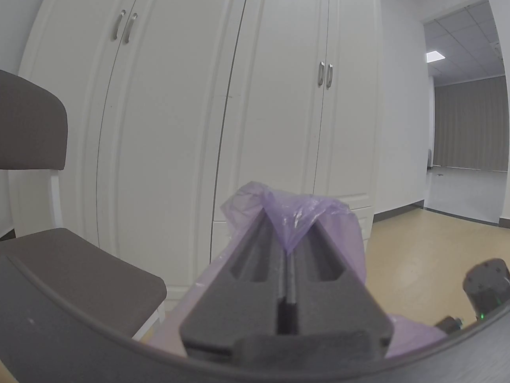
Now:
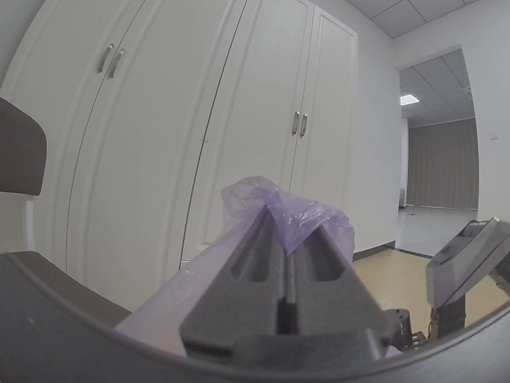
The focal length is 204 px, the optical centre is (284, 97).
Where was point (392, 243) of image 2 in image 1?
[421, 203]
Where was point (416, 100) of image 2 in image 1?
[442, 57]
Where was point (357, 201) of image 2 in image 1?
[386, 158]
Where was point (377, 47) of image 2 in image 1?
[399, 0]
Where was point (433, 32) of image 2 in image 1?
out of view
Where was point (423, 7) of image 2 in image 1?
out of view
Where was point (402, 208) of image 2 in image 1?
[429, 168]
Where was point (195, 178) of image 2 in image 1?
[221, 136]
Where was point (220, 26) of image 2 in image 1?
out of view
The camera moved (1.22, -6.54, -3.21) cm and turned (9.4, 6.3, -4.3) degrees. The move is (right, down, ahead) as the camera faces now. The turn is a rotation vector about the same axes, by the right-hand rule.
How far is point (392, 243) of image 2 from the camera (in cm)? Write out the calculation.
Match in image 1: (421, 203)
Lens distortion: too large to triangulate
Estimated depth ≈ 201.0 cm
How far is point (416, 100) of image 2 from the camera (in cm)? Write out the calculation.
Match in image 1: (442, 57)
Lens distortion: too large to triangulate
Estimated depth ≈ 483.4 cm
